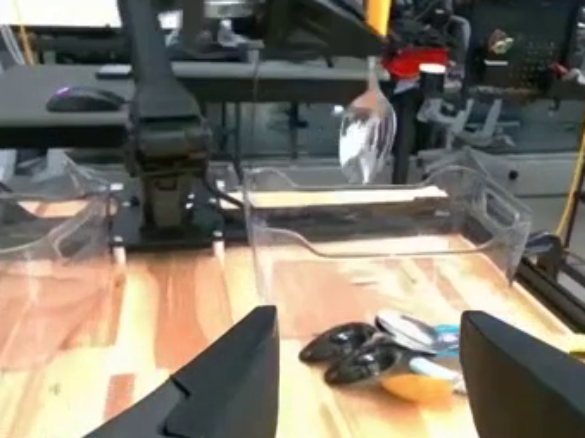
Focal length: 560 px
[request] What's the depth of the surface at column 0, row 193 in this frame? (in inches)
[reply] 23.8 inches
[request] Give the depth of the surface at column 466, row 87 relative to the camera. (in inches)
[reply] 89.4 inches
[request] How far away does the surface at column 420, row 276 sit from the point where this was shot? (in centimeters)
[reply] 54.5 centimeters
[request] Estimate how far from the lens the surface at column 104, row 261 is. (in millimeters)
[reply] 566 millimeters
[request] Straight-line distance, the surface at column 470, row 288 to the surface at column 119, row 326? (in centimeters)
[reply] 34.0 centimeters
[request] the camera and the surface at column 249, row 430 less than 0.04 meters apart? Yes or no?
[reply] no
